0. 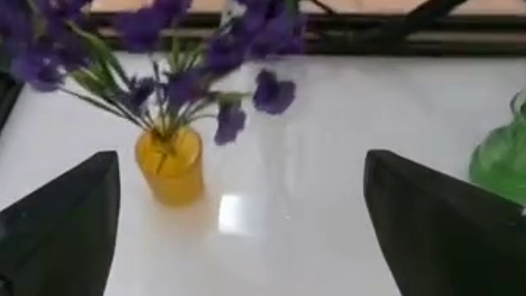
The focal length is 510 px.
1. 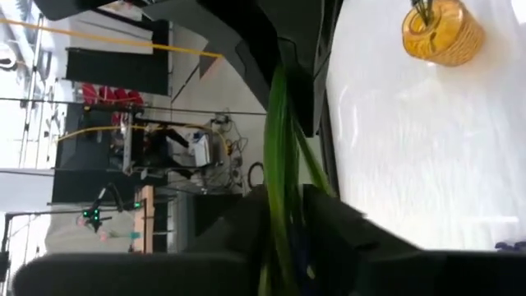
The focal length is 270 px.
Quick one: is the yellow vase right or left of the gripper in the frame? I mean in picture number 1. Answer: right
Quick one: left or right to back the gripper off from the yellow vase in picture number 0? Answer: right
